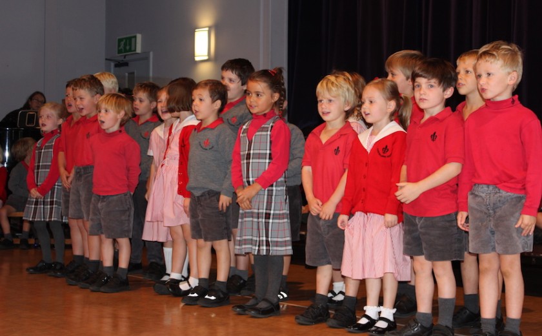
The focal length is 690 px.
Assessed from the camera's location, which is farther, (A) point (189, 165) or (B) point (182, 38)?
(B) point (182, 38)

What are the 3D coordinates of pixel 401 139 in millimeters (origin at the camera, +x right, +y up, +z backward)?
(600, 129, -3186)

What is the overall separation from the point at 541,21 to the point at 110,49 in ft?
21.4

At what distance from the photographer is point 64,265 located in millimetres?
5379

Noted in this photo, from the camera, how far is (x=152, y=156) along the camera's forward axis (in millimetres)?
4973

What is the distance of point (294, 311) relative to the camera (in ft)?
12.1

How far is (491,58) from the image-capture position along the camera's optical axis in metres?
2.89

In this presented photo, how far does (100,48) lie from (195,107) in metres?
6.59

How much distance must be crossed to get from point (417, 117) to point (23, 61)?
299 inches

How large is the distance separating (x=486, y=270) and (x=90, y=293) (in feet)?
7.87

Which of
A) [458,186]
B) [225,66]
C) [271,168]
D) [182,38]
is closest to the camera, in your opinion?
[458,186]

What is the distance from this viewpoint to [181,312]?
3639 mm

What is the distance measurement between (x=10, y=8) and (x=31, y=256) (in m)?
4.95

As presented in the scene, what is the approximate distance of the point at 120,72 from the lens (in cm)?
980

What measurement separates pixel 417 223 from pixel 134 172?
205 cm

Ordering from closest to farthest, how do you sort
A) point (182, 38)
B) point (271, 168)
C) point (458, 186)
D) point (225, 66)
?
1. point (458, 186)
2. point (271, 168)
3. point (225, 66)
4. point (182, 38)

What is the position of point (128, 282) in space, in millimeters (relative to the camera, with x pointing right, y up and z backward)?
(-913, -735, -4430)

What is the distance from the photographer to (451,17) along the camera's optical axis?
561 centimetres

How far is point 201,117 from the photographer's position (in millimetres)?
3910

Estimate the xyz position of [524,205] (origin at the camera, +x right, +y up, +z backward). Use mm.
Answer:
(1016, -151, -2764)

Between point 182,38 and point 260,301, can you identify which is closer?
point 260,301

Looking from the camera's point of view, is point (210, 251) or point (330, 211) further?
point (210, 251)

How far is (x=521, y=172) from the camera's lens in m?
2.83
